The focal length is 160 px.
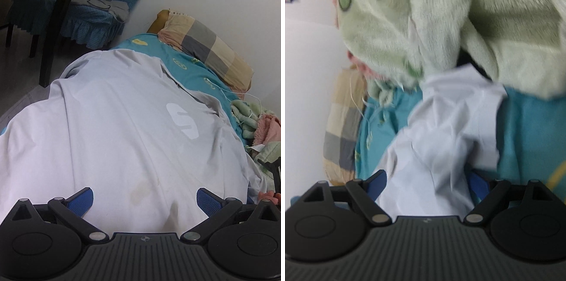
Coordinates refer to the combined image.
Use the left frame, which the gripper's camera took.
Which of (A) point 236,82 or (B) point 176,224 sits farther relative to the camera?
(A) point 236,82

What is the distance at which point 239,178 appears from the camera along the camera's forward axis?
31.2 centimetres

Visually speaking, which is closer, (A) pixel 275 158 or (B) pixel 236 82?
(A) pixel 275 158

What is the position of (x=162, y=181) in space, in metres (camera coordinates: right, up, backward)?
(0.028, -0.053, -0.203)

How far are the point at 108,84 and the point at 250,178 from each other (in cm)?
40.5

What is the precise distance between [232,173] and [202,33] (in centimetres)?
88.7

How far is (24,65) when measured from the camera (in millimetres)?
730

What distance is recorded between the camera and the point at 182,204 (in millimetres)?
199

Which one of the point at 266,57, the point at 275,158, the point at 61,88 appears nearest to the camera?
the point at 61,88

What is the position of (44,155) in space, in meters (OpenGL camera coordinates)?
(-0.110, -0.016, -0.162)

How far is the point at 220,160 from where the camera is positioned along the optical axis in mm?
315

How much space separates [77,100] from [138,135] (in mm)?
105

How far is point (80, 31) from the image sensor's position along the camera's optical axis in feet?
2.346

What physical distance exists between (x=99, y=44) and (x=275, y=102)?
1400mm

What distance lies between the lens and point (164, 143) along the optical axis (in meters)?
0.260

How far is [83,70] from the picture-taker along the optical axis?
11.15 inches

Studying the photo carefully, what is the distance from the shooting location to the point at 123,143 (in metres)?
0.211
